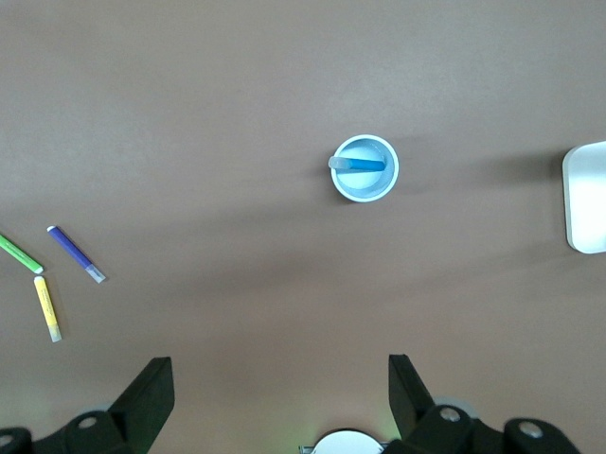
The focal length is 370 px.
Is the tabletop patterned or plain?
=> The tabletop is plain, with only soft shadows and reflections on it.
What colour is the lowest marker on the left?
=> Yellow with a pale end
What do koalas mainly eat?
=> Koalas mainly eat eucalyptus leaves.
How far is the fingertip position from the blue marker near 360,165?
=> The gap is 39.7 cm.
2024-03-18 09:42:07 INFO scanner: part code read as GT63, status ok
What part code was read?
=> The part code read was GT63.
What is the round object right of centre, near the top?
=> It is a small cup with a marker in it.
